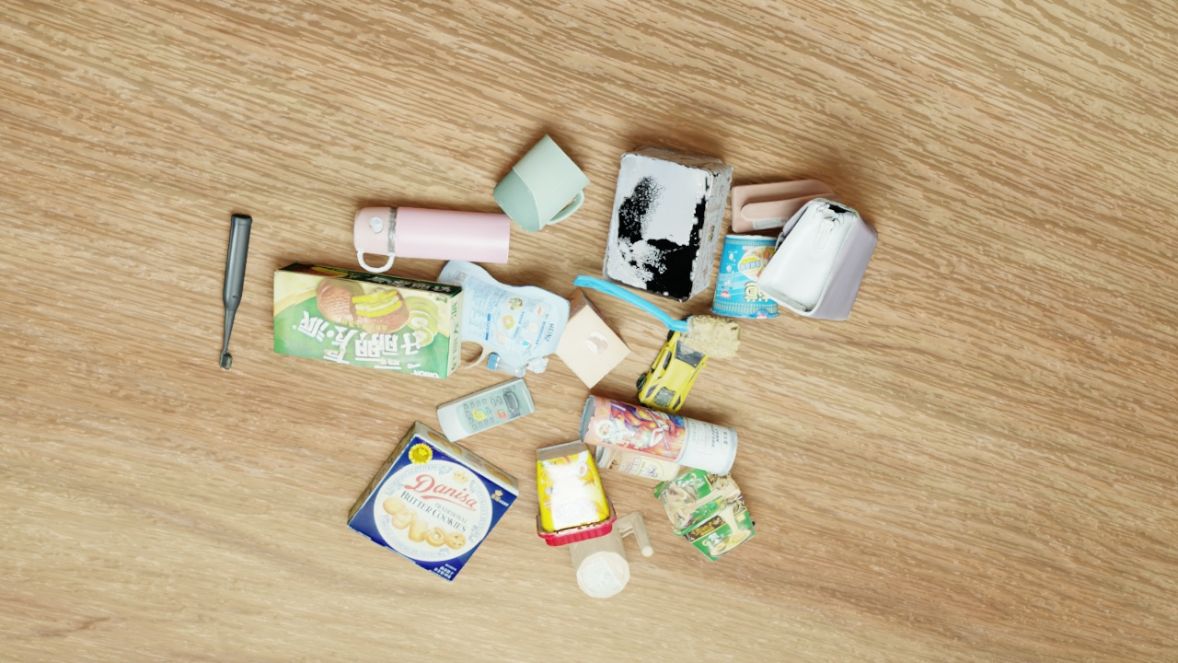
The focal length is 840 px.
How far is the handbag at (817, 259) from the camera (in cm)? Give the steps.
Opposite edges: (848, 207), (795, 313)
Actual size ≈ 15.7 cm
Size in pixels = sqrt((848 - 795)^2 + (313 - 207)^2) = 119 px
Depth = focal length * actual size / size in pixels = 840 * 15.7 / 119 = 110.8 cm
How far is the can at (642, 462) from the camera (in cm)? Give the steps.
Opposite edges: (594, 454), (677, 474)
Actual size ≈ 12.6 cm
Size in pixels = sqrt((677 - 594)^2 + (474 - 454)^2) = 85 px
Depth = focal length * actual size / size in pixels = 840 * 12.6 / 85 = 124.5 cm
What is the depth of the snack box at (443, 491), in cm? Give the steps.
Opposite edges: (379, 470), (487, 536)
Actual size ≈ 18.4 cm
Size in pixels = sqrt((487 - 379)^2 + (536 - 470)^2) = 127 px
Depth = focal length * actual size / size in pixels = 840 * 18.4 / 127 = 121.7 cm
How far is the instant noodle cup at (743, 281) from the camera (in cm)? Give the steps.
Opposite edges: (745, 234), (745, 318)
Actual size ≈ 11.6 cm
Size in pixels = 318 - 234 = 84 px
Depth = focal length * actual size / size in pixels = 840 * 11.6 / 84 = 116.0 cm
